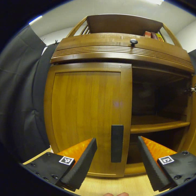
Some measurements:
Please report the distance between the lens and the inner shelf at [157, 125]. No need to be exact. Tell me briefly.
Roughly 24 cm from the viewpoint.
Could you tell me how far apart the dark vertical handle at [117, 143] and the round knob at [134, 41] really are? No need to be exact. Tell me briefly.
The distance is about 36 cm.
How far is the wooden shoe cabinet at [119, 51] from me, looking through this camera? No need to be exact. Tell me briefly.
It's roughly 23 cm from the lens.
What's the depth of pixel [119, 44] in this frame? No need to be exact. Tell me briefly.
Maybe 24 cm.
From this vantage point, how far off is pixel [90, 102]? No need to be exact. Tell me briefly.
Maybe 25 cm.
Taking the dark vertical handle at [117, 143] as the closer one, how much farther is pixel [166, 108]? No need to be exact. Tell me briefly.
I'd say 21 cm.
